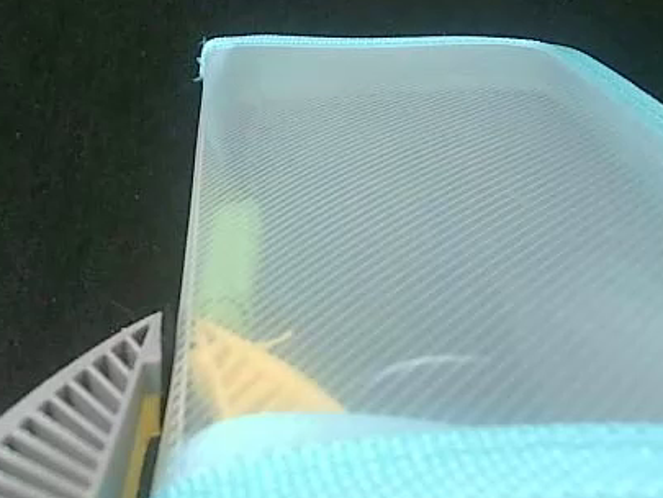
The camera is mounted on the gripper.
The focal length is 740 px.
Input: Length of the straight line joining the point at 624,138 and the point at 400,53 (mm)? Digits only.
Output: 78
Input: Length of the straight line joining the point at 251,488 and the point at 82,400 (mm)? Digits only.
Output: 32
Input: Length of the straight line joining the point at 609,79 and the point at 74,482 (mm)? Digits only.
Output: 243
Input: what depth is the point at 609,79 at
Give it in mm. Digits only.
Output: 276
Input: So how far away from us is the point at 82,400 in this picture (mm)? Digits only.
Output: 104
Input: Say how much deeper the point at 624,138 sits than the point at 74,482. Give it in mm. Digits only.
Output: 162
Input: Compute the depth of the point at 462,217 in camera coordinates. Give it in mm. Digits only.
Output: 231
Input: What distance is the point at 251,488 from the camera at (mm)? Digits only.
Output: 86
